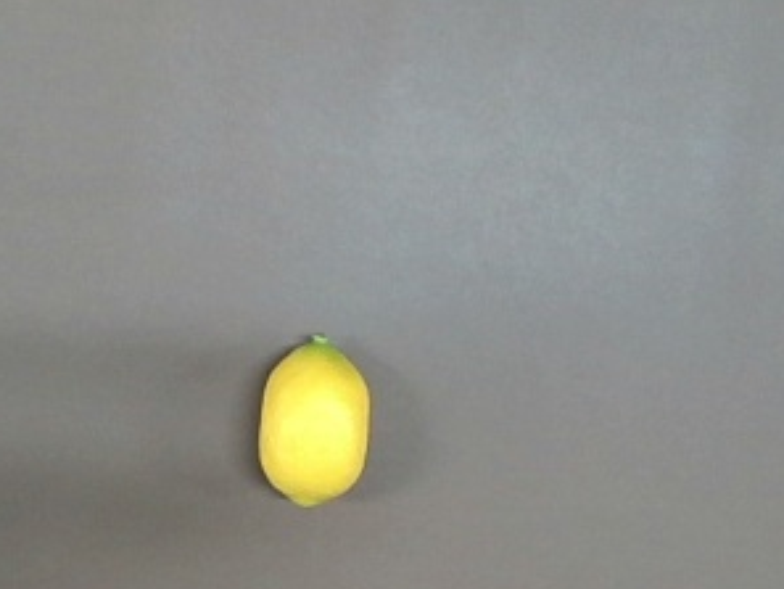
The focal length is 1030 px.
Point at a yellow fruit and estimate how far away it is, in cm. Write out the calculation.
Position in the image: (315, 408)
Edge pixels: (314, 336), (314, 503)
Size in the image = 503 - 336 = 167 px
Physical size ≈ 9.1 cm
Depth = focal length × physical size / size in the image = 1030 × 9.1 / 167 = 56.1 cm
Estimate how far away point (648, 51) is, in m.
0.577
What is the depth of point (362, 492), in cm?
60.1
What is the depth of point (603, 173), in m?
0.583
